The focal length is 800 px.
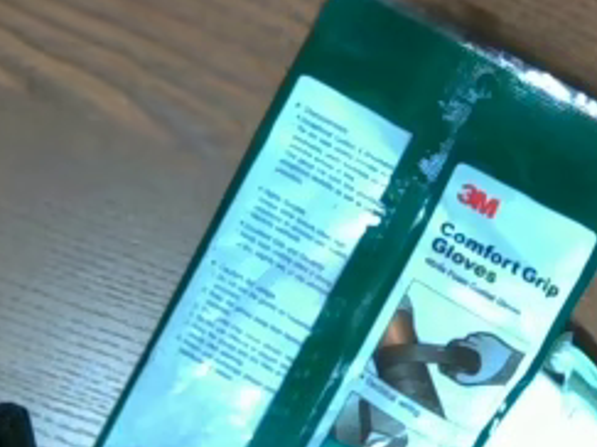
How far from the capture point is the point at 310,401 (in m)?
0.30

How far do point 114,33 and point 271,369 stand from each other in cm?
14.4

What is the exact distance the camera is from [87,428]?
1.090ft

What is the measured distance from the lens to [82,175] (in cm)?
32.1

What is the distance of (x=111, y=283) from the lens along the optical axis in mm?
326

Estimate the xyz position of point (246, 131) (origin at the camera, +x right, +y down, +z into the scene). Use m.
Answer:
(-0.020, -0.037, 0.318)

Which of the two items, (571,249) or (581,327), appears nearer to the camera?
(571,249)

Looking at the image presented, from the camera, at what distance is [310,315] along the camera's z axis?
1.004 ft

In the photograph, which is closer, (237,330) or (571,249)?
(571,249)

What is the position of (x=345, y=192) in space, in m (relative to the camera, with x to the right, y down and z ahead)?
(0.018, -0.012, 0.303)

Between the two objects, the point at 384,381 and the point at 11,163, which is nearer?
the point at 384,381

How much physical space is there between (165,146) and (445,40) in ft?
0.38

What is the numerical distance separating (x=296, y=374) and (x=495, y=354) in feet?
0.24

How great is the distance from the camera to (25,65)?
31.7 centimetres

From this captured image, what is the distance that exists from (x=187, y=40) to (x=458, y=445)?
18.6cm

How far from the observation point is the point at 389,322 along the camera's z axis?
29.7 centimetres

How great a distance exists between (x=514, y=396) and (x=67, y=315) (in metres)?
0.18

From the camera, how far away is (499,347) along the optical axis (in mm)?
291

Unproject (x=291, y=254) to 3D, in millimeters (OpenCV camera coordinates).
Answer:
(-2, 11, 308)

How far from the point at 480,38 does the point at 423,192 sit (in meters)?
0.07

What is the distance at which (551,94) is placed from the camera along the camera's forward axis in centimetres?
29.2
